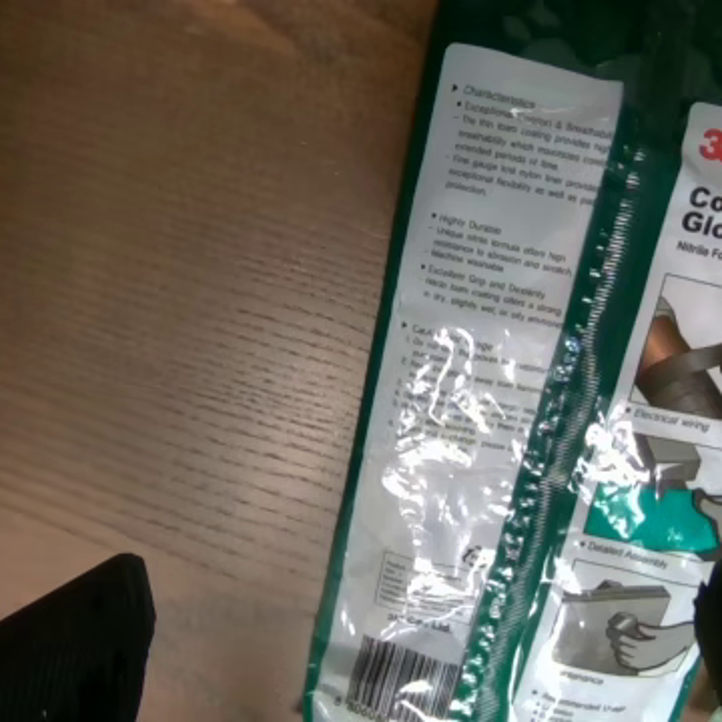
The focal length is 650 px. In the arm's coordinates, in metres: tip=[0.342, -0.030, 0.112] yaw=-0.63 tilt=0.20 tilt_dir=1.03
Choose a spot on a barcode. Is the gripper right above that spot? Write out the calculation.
Barcode: pixel (404, 682)
Where the gripper would land: (424, 383)
Gap right in the picture ≈ -0.006 m
Gap up in the picture ≈ -0.111 m
Picture right, in the arm's axes = (cos(yaw), sin(yaw)) = (cos(-0.63), sin(-0.63)) = (0.808, -0.589)
Picture up, in the arm's axes = (-sin(yaw), cos(yaw)) = (0.589, 0.808)
Move = gap right × picture right + gap up × picture up = -0.006 × (0.808, -0.589) + (-0.111) × (0.589, 0.808) = (-0.070, -0.086) m
Target = tip + move = (0.342, -0.030) + (-0.070, -0.086) = (0.272, -0.116) m
Distance to move = √((-0.070)² + (-0.086)²) = 0.111 m
Lined up (within 0.02 m)? 0.111 ≥ 0.02, so no
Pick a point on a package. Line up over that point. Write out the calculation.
Package: pixel (662, 147)
Where the gripper would land: (424, 383)
Gap right in the picture ≈ 0.065 m
Gap up in the picture ≈ 0.069 m
Picture right, in the arm's axes = (cos(yaw), sin(yaw)) = (cos(-0.63), sin(-0.63)) = (0.808, -0.589)
Picture up, in the arm's axes = (-sin(yaw), cos(yaw)) = (0.589, 0.808)
Move = gap right × picture right + gap up × picture up = 0.065 × (0.808, -0.589) + 0.069 × (0.589, 0.808) = (0.093, 0.017) m
Target = tip + move = (0.342, -0.030) + (0.093, 0.017) = (0.435, -0.013) m
Distance to move = √(0.093² + 0.017²) = 0.095 m
Lined up before moving (within 0.02 m)? 0.095 ≥ 0.02, so no
